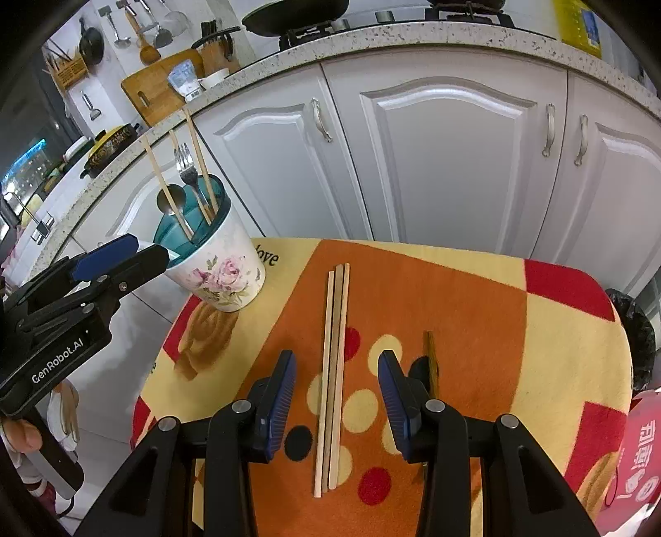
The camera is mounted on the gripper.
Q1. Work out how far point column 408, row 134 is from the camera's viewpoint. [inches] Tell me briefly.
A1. The camera is 16.0in from point column 408, row 134.

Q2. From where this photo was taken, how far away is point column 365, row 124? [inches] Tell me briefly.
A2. The camera is 16.7in from point column 365, row 124.

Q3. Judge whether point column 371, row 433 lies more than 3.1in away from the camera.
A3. yes

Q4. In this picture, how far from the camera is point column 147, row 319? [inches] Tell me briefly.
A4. 23.0in from the camera.

